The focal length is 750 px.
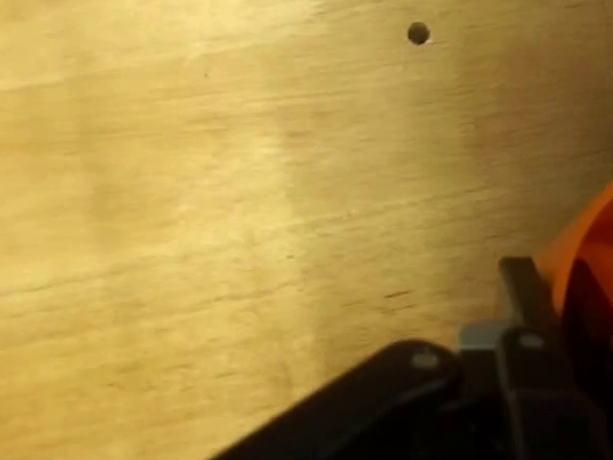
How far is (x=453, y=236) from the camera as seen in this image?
0.311 m

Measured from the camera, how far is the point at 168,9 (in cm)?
33.1

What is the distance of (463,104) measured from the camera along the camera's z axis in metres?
0.312

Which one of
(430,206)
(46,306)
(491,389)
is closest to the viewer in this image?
(491,389)

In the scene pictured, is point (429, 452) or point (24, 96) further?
point (24, 96)

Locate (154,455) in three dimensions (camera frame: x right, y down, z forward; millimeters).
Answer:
(-62, 94, 326)

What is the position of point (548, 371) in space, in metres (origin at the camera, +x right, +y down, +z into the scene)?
(0.038, 0.022, 0.114)

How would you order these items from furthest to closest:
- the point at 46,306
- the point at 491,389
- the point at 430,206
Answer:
1. the point at 46,306
2. the point at 430,206
3. the point at 491,389

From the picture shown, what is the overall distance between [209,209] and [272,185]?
0.028m

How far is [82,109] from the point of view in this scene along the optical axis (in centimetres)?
33.4

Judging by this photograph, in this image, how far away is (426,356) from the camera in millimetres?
117

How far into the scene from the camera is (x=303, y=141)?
321 mm

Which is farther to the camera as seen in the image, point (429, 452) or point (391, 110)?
point (391, 110)

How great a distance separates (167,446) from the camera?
325mm

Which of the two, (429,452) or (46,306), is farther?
(46,306)

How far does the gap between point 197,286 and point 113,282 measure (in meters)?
0.035

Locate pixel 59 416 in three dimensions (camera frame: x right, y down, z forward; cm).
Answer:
(-10.1, 7.8, 33.2)

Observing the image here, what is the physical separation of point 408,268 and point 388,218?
2.3 centimetres

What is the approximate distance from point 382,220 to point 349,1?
0.094 meters

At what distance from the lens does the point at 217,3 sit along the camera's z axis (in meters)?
0.328

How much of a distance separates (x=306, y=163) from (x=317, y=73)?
0.127 ft

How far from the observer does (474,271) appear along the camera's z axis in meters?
0.310

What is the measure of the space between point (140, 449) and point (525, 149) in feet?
0.670
